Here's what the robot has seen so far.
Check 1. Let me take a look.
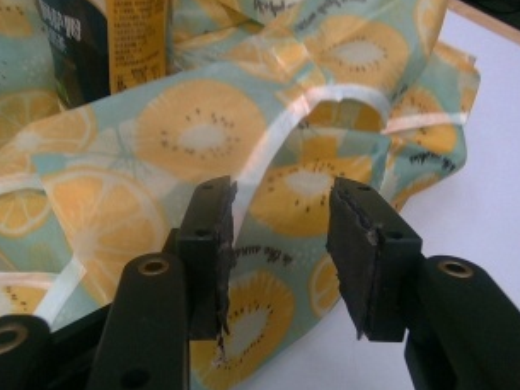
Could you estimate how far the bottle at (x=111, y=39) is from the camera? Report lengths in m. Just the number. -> 0.131
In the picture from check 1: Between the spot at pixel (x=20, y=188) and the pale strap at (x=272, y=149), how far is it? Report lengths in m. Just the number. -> 0.094
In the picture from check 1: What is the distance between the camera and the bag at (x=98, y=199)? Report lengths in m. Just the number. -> 0.111
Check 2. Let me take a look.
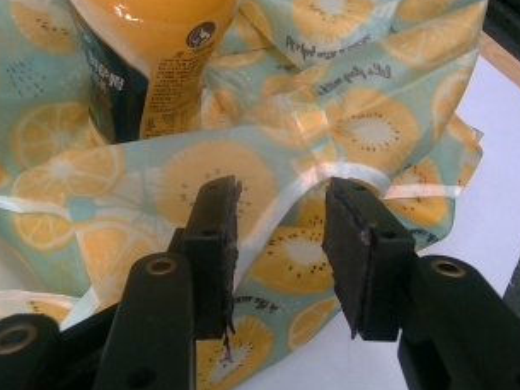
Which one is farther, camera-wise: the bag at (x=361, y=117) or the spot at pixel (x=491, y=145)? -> spot at pixel (x=491, y=145)
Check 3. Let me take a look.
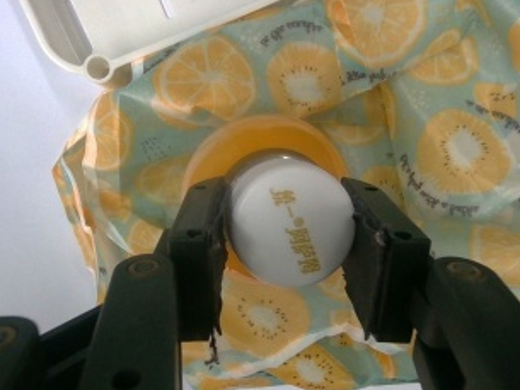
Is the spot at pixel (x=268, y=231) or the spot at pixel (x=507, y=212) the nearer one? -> spot at pixel (x=268, y=231)
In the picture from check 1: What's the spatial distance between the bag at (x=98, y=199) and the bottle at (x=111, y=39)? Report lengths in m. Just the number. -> 0.061
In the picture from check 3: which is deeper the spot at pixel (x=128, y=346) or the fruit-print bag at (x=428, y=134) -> fruit-print bag at (x=428, y=134)
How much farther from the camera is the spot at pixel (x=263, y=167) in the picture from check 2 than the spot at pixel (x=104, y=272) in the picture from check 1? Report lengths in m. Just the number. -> 0.041
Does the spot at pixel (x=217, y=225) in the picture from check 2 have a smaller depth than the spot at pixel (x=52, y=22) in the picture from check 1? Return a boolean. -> True
